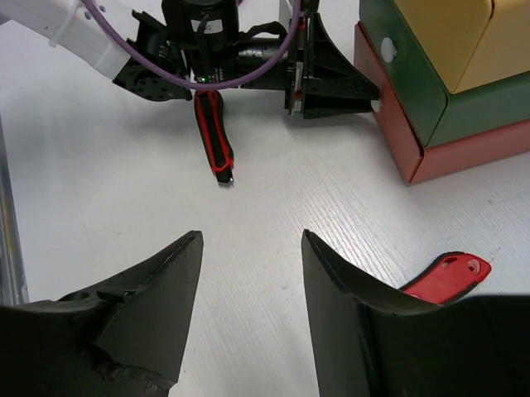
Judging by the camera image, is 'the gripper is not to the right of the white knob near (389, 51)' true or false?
true
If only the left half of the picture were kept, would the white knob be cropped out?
yes
